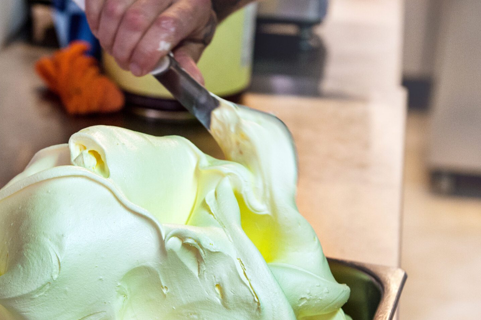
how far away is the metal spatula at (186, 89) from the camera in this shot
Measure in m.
Approx. 0.823 metres.
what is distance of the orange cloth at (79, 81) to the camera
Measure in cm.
Approx. 114.2 centimetres.
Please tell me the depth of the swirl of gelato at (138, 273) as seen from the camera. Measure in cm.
Approx. 65.1 centimetres.
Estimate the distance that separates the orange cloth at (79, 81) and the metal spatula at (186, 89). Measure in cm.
Approx. 34.1 centimetres.
